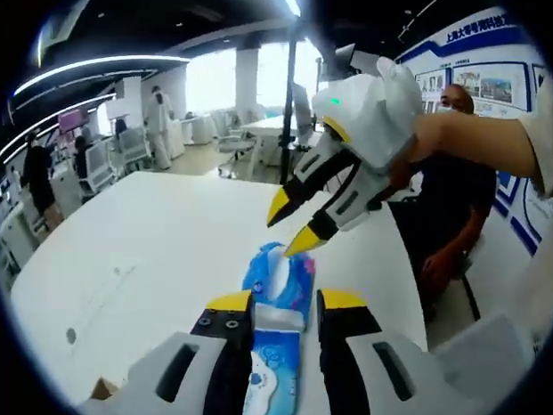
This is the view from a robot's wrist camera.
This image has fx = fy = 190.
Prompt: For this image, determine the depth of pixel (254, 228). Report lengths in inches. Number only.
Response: 17.0

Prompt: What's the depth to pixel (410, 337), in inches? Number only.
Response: 7.2

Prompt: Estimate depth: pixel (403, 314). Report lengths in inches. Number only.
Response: 8.8

